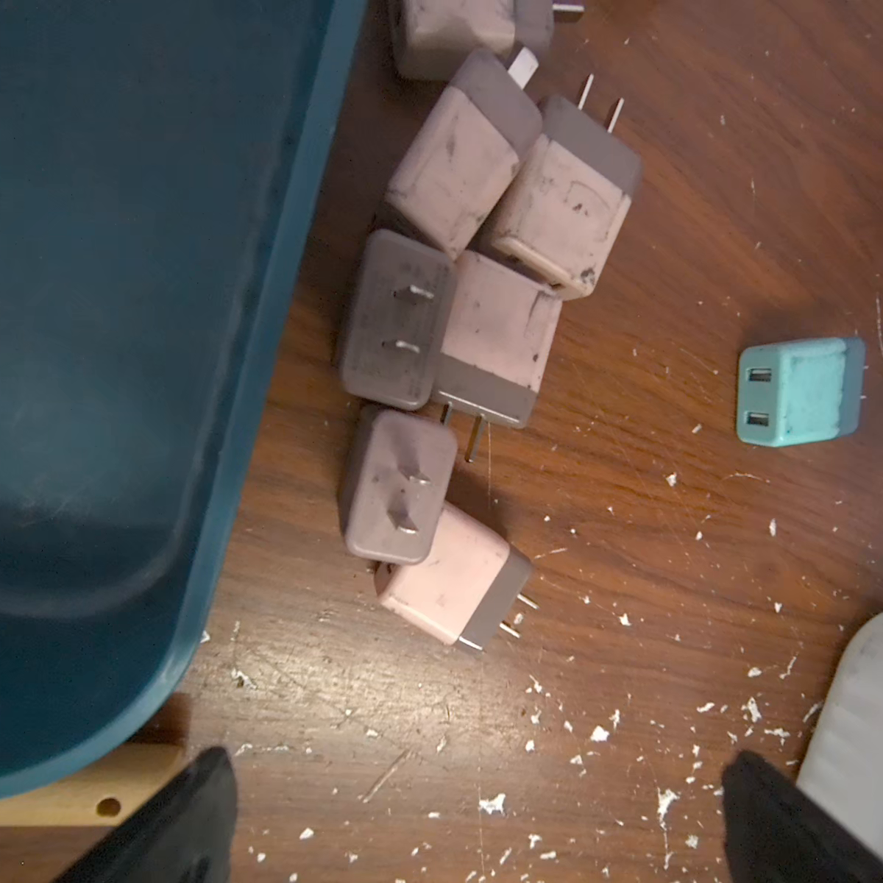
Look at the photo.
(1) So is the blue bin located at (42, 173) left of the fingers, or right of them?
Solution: left
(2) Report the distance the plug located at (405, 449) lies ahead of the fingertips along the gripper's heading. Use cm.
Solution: approximately 7 cm
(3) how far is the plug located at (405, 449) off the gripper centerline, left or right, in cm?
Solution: left 2 cm
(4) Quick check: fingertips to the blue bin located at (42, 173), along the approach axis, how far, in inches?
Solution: approximately 4 in
